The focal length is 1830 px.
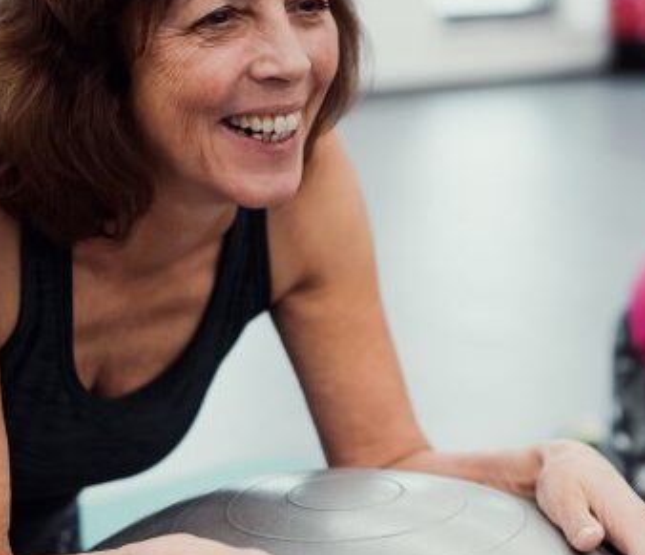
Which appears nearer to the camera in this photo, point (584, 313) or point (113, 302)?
point (113, 302)

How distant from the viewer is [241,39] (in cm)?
126

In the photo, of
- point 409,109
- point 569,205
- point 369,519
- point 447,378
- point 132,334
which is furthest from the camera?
point 409,109

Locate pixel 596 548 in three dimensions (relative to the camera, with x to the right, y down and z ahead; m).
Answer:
(0.18, 0.18, 1.22)

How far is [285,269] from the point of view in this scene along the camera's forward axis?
148 cm

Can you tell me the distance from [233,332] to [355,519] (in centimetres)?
33

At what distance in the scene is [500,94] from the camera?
279 inches

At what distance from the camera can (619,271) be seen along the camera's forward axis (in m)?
4.19

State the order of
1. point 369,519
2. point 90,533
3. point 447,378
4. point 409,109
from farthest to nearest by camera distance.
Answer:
point 409,109 > point 447,378 > point 90,533 > point 369,519

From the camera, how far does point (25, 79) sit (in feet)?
4.15

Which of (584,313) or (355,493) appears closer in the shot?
(355,493)

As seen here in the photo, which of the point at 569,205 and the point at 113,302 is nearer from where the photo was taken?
the point at 113,302

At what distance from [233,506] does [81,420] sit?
0.63 feet

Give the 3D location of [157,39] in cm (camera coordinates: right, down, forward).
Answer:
(-11, -16, 125)

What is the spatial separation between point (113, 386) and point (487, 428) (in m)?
1.75

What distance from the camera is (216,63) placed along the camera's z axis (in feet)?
4.09

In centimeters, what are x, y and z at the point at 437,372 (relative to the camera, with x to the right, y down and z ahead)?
(22, 18, 344)

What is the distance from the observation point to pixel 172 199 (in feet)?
4.46

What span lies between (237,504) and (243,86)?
29cm

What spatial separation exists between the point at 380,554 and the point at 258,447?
6.41ft

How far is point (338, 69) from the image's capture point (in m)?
1.43

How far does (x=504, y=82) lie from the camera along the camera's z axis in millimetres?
7421

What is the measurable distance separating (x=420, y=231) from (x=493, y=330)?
2.88 feet
